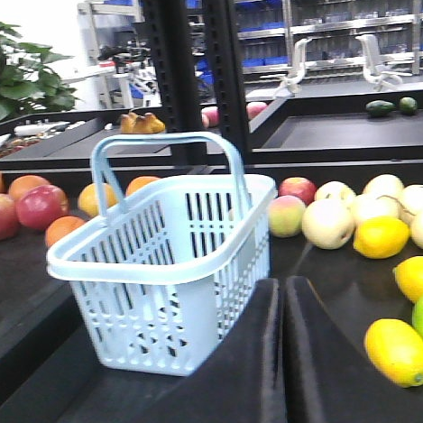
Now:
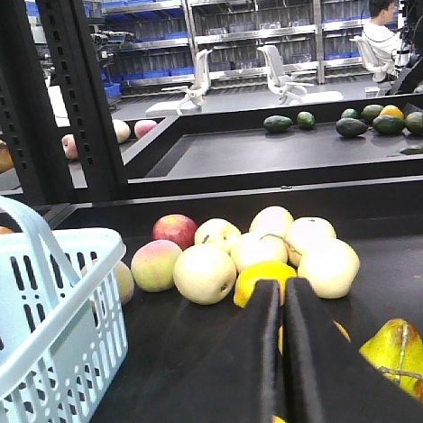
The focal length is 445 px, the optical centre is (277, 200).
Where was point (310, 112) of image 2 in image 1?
[413, 97]
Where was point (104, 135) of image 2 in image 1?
[239, 109]
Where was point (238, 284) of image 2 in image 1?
[358, 233]
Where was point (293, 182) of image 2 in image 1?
[401, 157]
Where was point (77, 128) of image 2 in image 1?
[220, 101]
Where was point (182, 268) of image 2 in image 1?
[310, 217]
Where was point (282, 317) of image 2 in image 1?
on the gripper
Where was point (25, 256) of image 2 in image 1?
[197, 193]
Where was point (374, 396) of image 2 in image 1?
on the gripper
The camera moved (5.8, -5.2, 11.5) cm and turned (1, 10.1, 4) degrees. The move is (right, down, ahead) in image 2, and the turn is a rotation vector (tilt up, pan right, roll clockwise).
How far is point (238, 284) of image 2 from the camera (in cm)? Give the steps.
In image 1: (358, 233)
Lens distortion: small
Corrected for the turn = (358, 233) rotated by (-1, -10.1, -4) degrees = (281, 237)
Parallax in y = 237 - 284 = -47 px
Pixels from centre = 237 - 200 = 37 px
Depth = (focal length * move down - pixels from centre * move ahead) / parallax = (445 * (-5.2) - 37 * 11.5) / (-47) = (-2314 - 425.5) / (-47) = -2739.5 / (-47) = 58.3 cm
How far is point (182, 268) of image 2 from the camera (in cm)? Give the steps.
In image 1: (310, 217)
Lens distortion: small
Corrected for the turn = (310, 217) rotated by (-1, -10.1, -4) degrees = (233, 225)
Parallax in x = 233 - 182 = 51 px
Pixels from centre = 233 - 277 = -44 px
Depth = (focal length * move right - pixels from centre * move ahead) / parallax = (445 * 5.8 - (-44) * 11.5) / 51 = (2581 - (-506)) / 51 = 3087 / 51 = 60.5 cm
